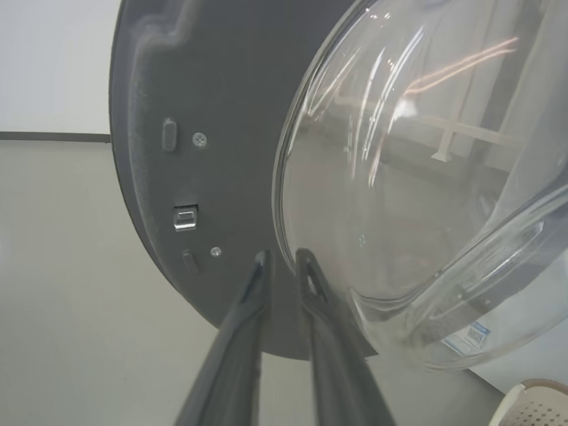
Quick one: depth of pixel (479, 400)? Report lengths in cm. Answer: about 48.9 cm
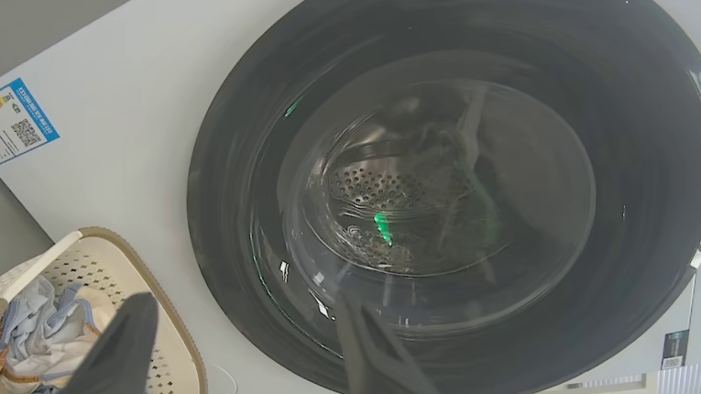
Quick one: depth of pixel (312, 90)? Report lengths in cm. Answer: about 39.3 cm
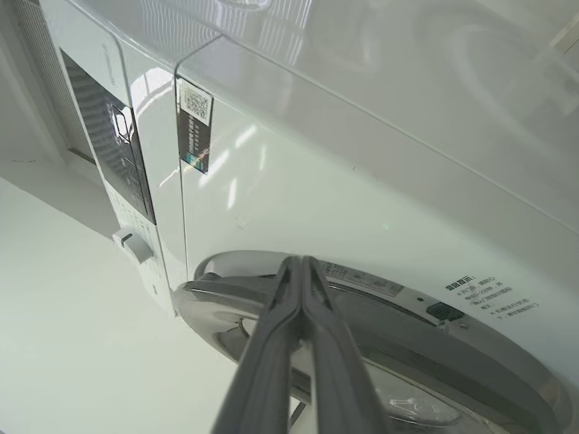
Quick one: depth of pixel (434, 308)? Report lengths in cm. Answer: about 22.0 cm
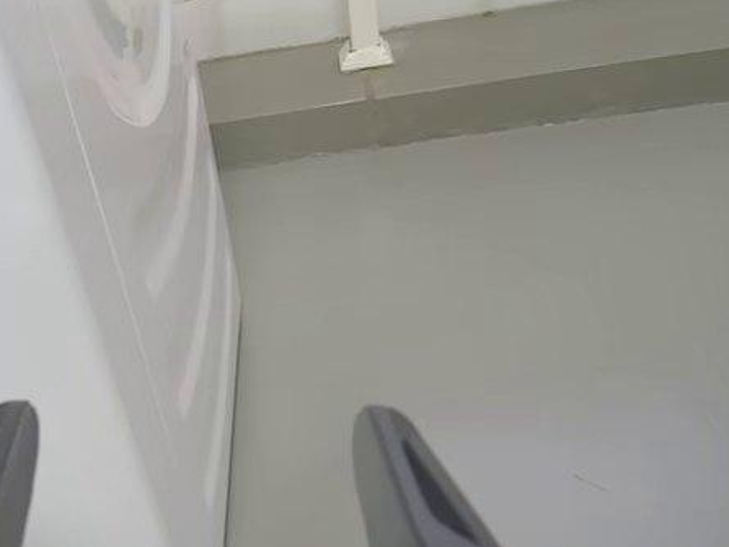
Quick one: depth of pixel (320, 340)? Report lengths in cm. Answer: about 78.2 cm
